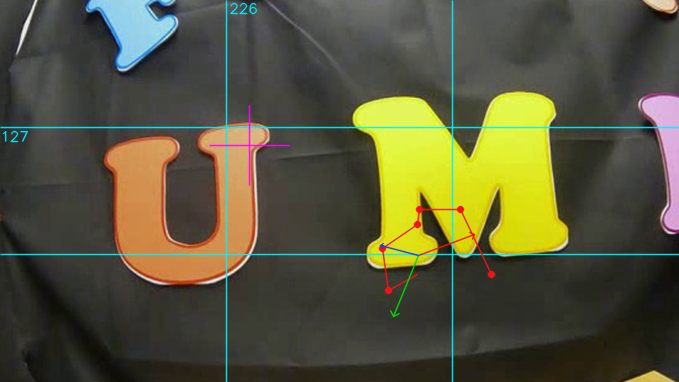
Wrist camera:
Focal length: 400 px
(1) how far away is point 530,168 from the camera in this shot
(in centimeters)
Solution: 54.5 centimeters
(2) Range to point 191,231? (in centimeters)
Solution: 54.6 centimeters
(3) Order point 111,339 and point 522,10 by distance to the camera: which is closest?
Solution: point 111,339
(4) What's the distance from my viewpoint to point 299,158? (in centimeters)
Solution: 56.6 centimeters
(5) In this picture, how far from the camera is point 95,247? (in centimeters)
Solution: 53.6 centimeters
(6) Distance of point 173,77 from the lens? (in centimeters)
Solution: 60.5 centimeters
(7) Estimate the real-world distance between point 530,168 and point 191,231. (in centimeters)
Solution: 51.9 centimeters
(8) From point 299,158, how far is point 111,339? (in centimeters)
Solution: 44.8 centimeters
